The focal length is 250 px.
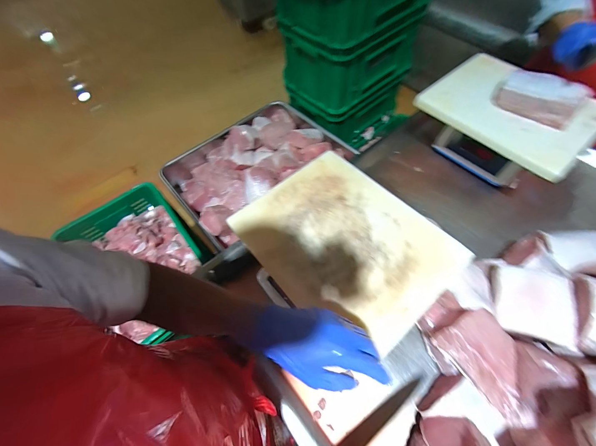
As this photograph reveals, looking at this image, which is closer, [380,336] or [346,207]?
[380,336]

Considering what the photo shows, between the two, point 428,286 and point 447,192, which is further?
point 447,192

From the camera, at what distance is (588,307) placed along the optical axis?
0.435 metres

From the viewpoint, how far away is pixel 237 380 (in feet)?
1.302

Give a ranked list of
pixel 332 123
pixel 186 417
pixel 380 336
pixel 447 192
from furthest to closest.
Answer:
pixel 332 123 > pixel 447 192 > pixel 380 336 > pixel 186 417

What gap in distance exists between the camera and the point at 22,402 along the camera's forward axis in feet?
0.448

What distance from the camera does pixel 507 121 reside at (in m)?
0.650

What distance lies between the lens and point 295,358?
29.2cm

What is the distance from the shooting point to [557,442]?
365 millimetres

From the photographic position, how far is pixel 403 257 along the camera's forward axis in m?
0.469

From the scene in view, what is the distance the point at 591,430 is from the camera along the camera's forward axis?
0.308 meters

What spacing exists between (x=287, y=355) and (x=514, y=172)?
2.581 feet

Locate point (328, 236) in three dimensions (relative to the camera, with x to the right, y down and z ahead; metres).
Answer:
(0.061, 0.026, 0.504)

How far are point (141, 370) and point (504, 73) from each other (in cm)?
99.1

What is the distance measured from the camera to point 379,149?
83.2 cm

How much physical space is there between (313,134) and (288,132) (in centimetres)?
10.7

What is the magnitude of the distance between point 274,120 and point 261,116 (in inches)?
2.55

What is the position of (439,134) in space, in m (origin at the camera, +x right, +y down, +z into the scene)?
(0.443, -0.276, 0.794)

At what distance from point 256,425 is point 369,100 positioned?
1267 millimetres

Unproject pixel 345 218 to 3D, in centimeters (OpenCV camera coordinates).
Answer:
(9.8, -1.0, 52.9)

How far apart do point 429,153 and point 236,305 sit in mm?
781

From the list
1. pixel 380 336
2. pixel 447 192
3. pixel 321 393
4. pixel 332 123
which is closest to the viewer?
pixel 380 336

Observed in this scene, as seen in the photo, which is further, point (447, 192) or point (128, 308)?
point (447, 192)
